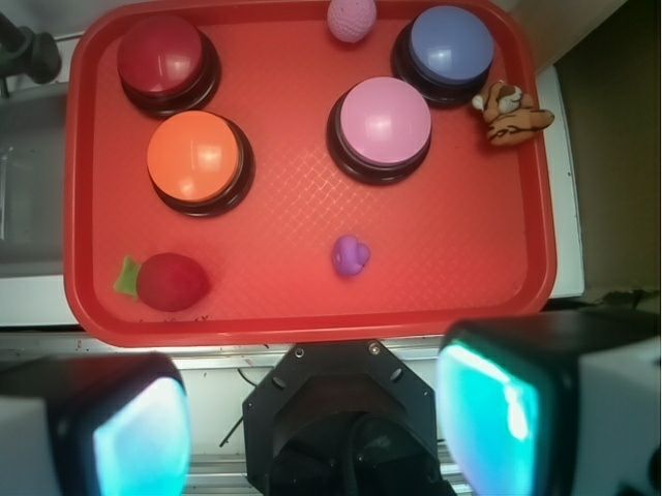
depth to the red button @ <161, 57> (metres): 0.26
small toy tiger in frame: Yes.
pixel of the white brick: Not in this picture.
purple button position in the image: <450, 47>
